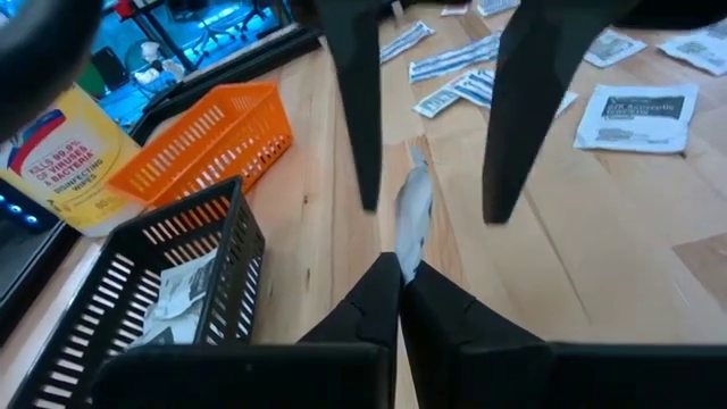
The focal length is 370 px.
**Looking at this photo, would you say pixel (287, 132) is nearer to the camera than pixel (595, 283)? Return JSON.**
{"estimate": false}

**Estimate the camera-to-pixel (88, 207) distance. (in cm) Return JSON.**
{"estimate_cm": 36.3}

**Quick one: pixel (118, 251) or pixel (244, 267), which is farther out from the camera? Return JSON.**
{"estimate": "pixel (118, 251)"}

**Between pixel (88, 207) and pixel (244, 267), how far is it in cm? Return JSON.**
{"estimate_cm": 24.9}

